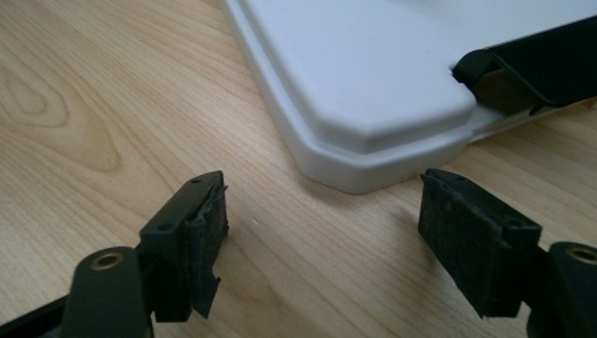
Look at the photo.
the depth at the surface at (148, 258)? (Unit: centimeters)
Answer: 6.1 cm
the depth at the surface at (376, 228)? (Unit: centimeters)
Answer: 10.7 cm
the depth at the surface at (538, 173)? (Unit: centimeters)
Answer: 11.9 cm
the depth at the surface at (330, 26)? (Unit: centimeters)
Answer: 11.8 cm
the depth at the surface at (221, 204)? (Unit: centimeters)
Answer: 8.4 cm
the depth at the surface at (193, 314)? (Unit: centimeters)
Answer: 9.3 cm
